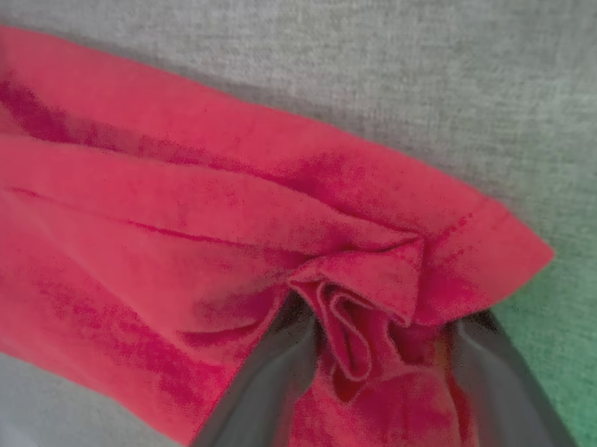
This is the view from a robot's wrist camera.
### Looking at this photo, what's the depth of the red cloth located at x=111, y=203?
11.6 cm

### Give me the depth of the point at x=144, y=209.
10.9 cm

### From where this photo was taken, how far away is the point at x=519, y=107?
7.0 cm

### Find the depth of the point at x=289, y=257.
9.7 cm

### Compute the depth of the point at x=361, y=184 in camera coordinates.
8.7 cm

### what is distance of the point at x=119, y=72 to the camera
11.7 cm

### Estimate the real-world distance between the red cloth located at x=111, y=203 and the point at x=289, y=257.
5.3 cm

